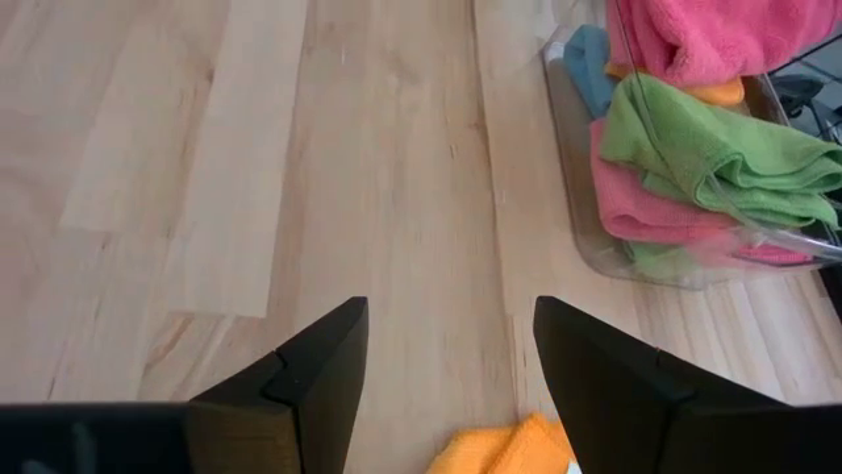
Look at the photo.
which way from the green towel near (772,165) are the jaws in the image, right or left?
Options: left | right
left

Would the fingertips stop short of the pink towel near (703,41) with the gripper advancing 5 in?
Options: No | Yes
Yes

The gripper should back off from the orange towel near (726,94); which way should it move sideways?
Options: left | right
left

